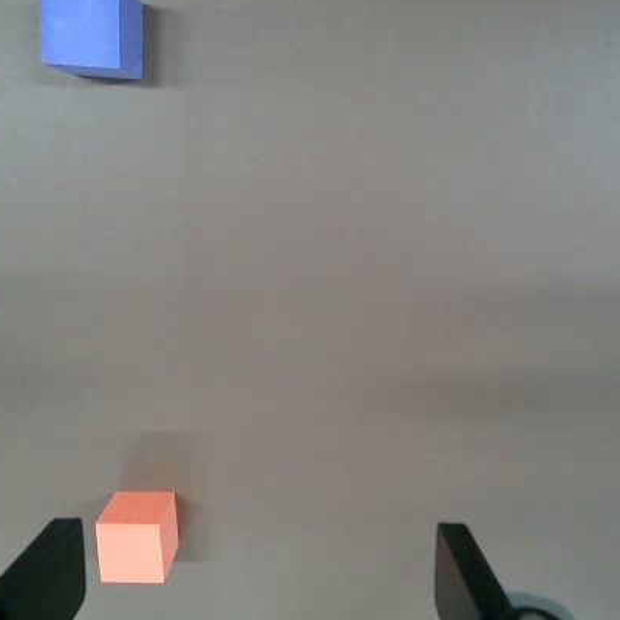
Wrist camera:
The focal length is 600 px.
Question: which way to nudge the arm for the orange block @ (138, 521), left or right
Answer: left

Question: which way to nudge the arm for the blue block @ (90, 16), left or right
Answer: left

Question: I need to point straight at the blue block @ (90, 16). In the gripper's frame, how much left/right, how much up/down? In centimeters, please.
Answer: Left by 14.6 cm, then up by 24.9 cm.

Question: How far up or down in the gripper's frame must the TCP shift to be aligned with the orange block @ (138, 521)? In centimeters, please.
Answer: Down by 17.5 cm.

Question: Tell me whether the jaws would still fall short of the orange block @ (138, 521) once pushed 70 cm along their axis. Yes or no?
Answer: No

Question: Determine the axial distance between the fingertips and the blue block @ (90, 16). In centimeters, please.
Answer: Approximately 30.9 cm.

